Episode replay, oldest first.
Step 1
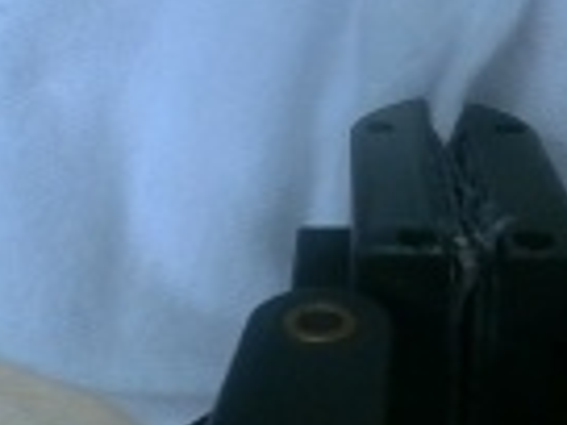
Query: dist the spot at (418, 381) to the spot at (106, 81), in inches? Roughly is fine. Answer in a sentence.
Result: The estimated distance from the spot at (106, 81) to the spot at (418, 381) is 2 inches.
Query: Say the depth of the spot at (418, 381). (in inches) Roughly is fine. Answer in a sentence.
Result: The estimated depth of the spot at (418, 381) from the camera is 3 inches.
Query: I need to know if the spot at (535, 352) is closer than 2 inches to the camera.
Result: No.
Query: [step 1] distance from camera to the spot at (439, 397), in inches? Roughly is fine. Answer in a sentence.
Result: The range from the camera to the spot at (439, 397) is 3 inches.
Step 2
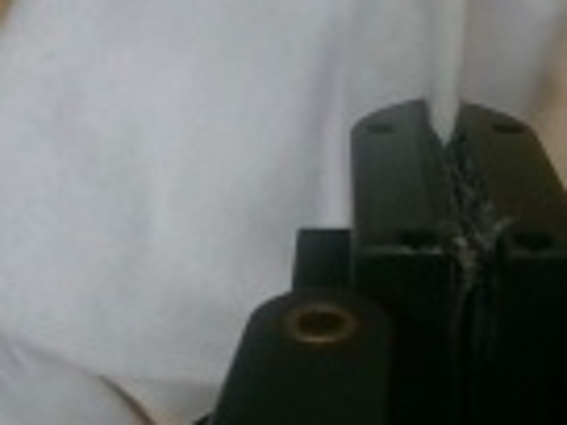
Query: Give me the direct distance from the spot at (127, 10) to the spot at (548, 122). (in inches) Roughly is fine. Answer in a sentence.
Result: The distance of the spot at (127, 10) from the spot at (548, 122) is about 3 inches.
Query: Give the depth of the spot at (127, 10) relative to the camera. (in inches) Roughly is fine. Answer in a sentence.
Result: The depth of the spot at (127, 10) is 5 inches.
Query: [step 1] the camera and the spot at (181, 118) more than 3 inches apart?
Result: Yes.
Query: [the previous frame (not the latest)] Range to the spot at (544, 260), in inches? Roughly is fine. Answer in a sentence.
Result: From where the picture was taken, the spot at (544, 260) is about 3 inches away.
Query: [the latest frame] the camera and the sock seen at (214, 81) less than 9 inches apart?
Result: Yes.
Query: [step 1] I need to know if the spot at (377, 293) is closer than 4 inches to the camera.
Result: Yes.
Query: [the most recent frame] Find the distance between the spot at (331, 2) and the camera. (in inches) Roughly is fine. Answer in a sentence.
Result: The spot at (331, 2) sits 5 inches from the camera.
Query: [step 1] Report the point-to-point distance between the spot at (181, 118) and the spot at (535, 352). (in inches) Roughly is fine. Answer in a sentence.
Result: A string stretched from the spot at (181, 118) to the spot at (535, 352) would measure 2 inches.
